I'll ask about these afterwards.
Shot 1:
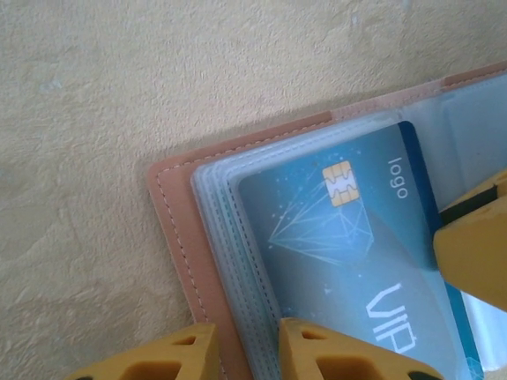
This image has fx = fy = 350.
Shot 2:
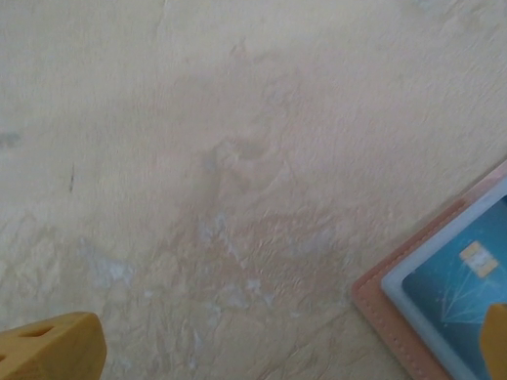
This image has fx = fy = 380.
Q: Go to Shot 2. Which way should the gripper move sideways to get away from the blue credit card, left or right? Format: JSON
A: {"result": "left"}
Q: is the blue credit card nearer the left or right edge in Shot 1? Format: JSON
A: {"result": "right"}
